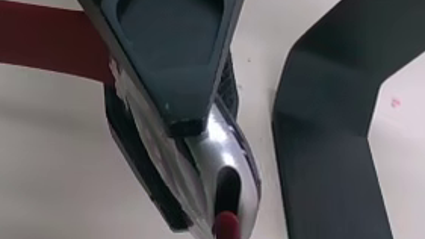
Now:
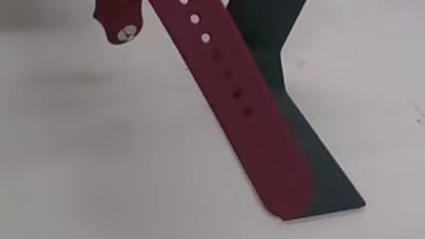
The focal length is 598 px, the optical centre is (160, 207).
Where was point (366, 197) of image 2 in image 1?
out of view
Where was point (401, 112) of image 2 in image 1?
out of view
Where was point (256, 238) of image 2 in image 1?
out of view
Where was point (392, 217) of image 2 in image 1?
out of view
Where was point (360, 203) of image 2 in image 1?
out of view
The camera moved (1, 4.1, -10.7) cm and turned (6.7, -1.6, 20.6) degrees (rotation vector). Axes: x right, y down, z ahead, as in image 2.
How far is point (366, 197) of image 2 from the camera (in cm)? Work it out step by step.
In image 1: out of view, so can't triangulate
Depth ≈ 33.9 cm
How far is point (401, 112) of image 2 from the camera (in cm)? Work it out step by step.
In image 1: out of view, so can't triangulate
Depth ≈ 40.6 cm
